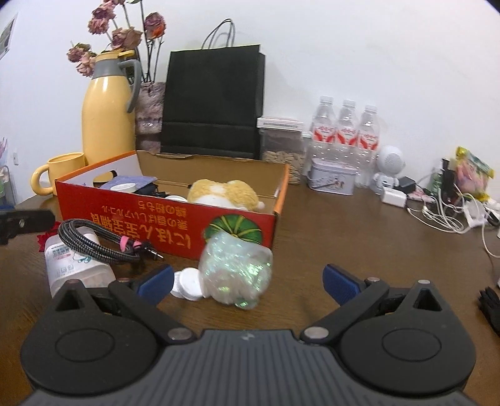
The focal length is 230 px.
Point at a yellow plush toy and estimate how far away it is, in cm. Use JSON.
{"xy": [223, 192], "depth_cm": 30.8}
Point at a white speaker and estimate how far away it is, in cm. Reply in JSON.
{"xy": [389, 170], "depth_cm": 53.5}
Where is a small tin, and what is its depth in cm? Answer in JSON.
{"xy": [331, 178], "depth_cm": 50.3}
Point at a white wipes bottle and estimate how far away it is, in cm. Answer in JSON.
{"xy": [73, 262], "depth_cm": 15.5}
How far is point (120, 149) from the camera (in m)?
0.467
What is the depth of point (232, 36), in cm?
53.5
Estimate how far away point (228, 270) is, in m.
0.173
